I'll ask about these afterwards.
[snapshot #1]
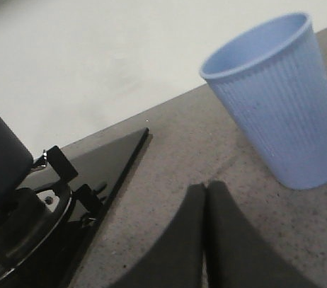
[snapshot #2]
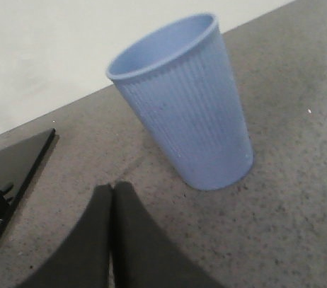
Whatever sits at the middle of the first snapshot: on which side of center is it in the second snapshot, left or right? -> left
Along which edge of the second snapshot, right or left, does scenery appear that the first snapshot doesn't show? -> right
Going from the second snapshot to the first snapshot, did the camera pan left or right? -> left
